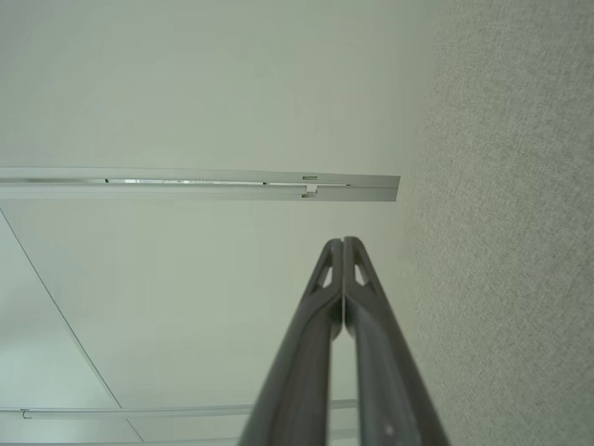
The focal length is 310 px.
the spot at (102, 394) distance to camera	121.3 cm
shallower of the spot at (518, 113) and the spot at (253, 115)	The spot at (518, 113)
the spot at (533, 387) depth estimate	15.5 cm
